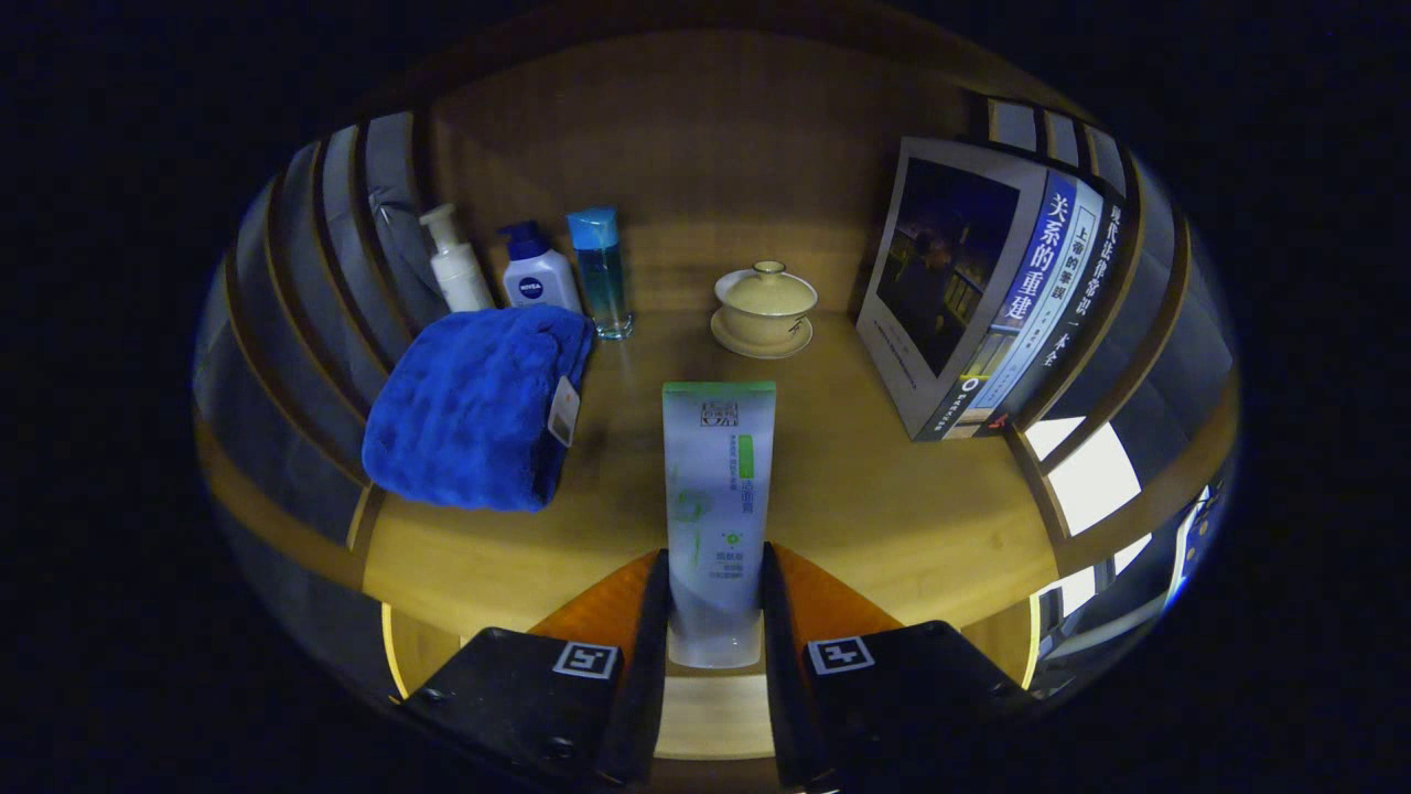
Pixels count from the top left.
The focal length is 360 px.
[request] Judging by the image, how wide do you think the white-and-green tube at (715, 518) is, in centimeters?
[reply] approx. 3.4 centimeters
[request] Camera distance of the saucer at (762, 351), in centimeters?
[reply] approx. 30.5 centimeters
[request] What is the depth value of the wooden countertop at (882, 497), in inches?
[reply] approx. 8.8 inches
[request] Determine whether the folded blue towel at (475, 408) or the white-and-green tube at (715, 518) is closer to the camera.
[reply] the white-and-green tube
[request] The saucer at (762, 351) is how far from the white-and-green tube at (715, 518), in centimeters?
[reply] approx. 21.7 centimeters
